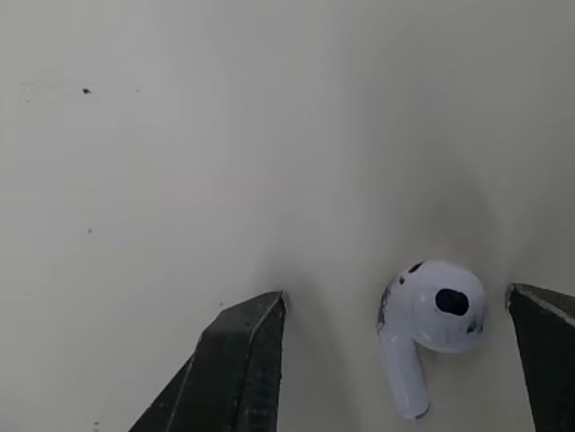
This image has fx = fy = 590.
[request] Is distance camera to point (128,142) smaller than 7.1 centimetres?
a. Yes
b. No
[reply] b
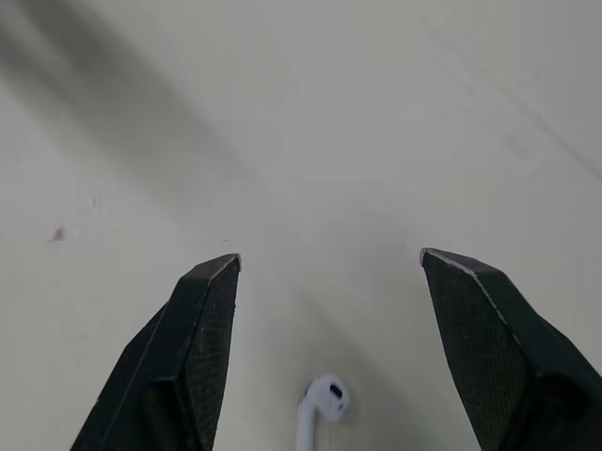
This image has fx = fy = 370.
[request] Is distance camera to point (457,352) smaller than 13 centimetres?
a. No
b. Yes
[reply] b
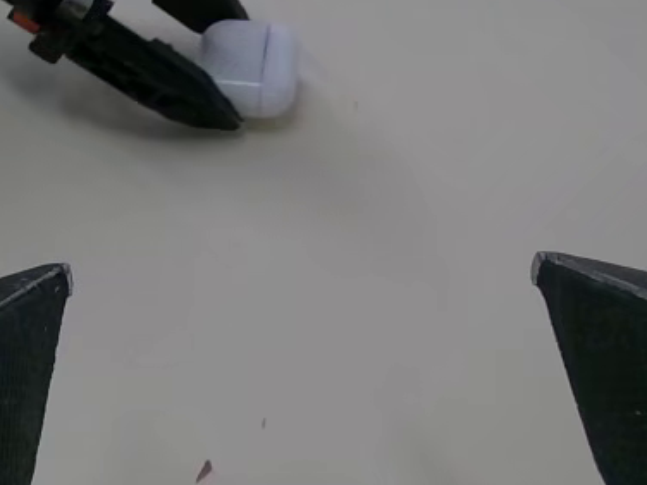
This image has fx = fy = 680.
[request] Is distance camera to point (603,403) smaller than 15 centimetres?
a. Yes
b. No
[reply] a
